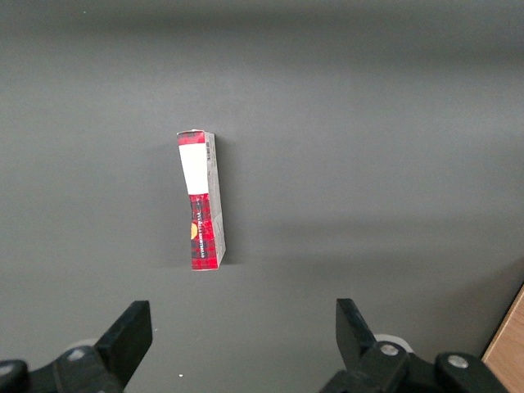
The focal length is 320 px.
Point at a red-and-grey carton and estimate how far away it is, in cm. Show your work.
Pixel: (202, 201)
Endpoints: (194, 129), (211, 269)
Size in pixels = √((211 − 194)² + (269 − 129)²) = 141 px
Real size ≈ 21.6 cm
Distance from the camera = focal length × real size / size in pixels = 320 × 21.6 / 141 = 49.0 cm
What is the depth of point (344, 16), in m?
0.478
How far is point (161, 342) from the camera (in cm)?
60.6
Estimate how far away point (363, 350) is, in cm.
10.1
